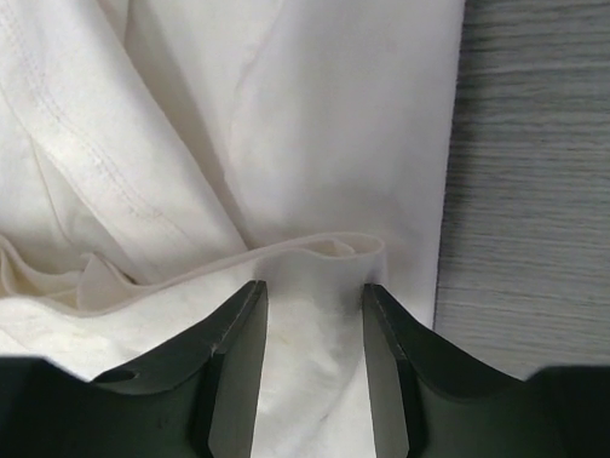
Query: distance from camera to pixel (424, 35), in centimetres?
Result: About 11.9 centimetres
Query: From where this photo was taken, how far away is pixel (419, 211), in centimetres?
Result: About 14.0 centimetres
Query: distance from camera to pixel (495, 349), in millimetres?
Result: About 160 millimetres
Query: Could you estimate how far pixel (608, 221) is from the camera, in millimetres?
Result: About 129 millimetres
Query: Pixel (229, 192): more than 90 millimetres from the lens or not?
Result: Yep
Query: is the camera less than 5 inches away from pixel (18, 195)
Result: Nope
